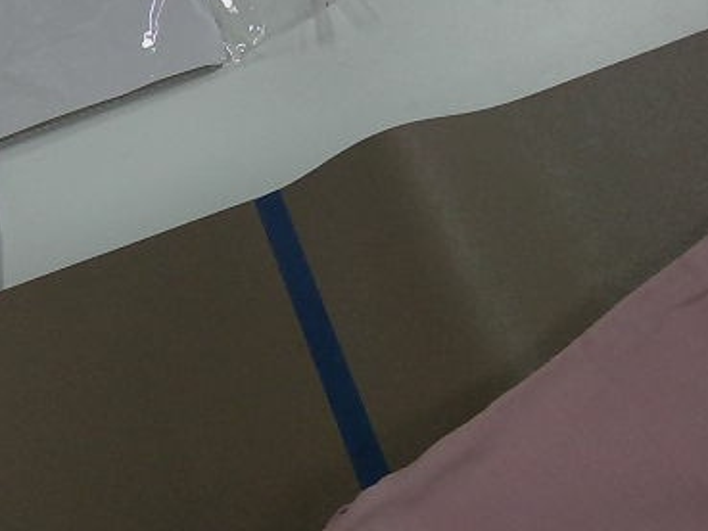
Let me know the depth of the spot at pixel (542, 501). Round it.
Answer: Maybe 27 cm.
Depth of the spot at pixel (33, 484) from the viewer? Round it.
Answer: Looks like 29 cm.
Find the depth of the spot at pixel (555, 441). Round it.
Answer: Approximately 27 cm.
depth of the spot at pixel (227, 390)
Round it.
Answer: About 29 cm from the camera.
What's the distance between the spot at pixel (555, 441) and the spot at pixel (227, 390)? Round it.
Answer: Close to 10 cm.
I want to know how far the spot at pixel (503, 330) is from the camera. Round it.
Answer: Close to 29 cm.
